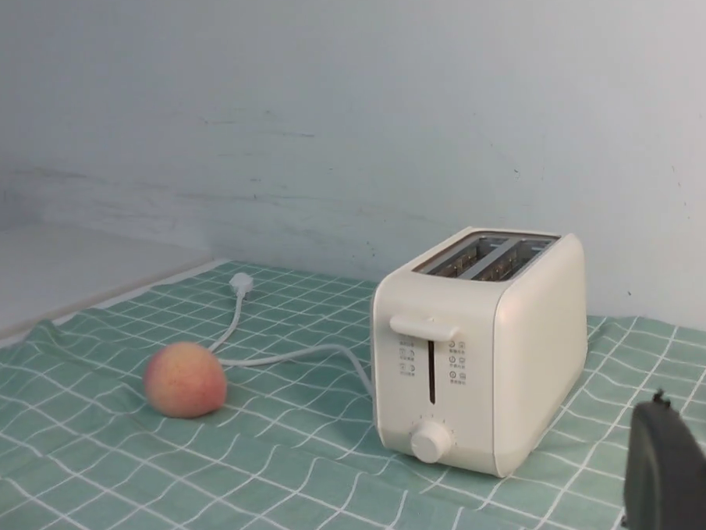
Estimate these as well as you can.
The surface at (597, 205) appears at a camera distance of 655 mm.
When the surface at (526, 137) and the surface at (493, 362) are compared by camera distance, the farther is the surface at (526, 137).
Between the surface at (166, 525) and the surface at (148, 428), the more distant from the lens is the surface at (148, 428).
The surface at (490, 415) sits 433 mm from the camera.
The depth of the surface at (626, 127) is 618 mm.
